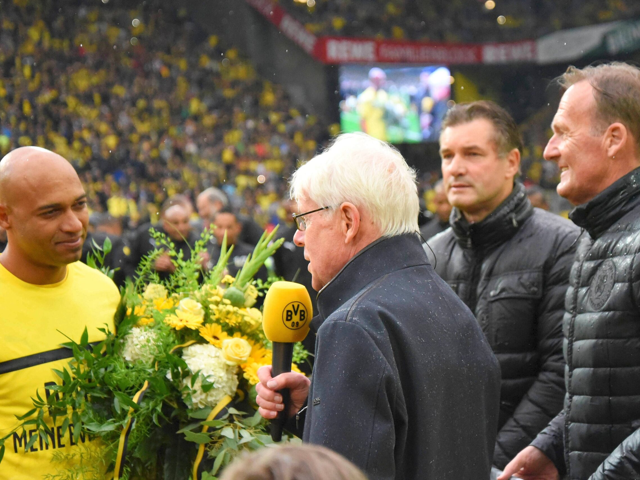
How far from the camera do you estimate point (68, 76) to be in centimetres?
1714

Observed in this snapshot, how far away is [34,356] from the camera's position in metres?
2.06

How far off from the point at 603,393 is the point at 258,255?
1.08 metres

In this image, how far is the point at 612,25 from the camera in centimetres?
1928

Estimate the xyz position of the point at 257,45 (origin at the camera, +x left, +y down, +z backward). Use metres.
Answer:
(1.78, -5.55, -21.51)

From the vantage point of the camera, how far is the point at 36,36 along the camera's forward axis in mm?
17763

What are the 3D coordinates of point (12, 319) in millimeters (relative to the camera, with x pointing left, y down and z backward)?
(840, 217, -2066)

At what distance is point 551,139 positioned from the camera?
245 cm

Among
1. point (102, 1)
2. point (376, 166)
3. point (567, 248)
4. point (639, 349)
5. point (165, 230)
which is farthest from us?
point (102, 1)

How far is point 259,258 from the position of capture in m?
2.31

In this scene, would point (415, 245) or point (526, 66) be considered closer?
point (415, 245)

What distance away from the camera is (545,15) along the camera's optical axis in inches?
867

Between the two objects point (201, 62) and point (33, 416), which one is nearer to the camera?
point (33, 416)

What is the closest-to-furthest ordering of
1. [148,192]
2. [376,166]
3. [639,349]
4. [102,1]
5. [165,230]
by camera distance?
[376,166] < [639,349] < [165,230] < [148,192] < [102,1]

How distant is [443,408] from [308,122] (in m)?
19.2

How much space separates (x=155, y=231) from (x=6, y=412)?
0.62 metres

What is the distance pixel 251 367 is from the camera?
2.06 metres

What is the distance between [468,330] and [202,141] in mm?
16751

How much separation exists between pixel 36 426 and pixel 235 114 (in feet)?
58.1

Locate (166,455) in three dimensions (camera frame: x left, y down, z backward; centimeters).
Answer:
(41, 57, -201)

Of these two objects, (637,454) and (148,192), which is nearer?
(637,454)

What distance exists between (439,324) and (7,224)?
1306 mm

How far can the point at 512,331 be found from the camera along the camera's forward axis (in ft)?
8.87
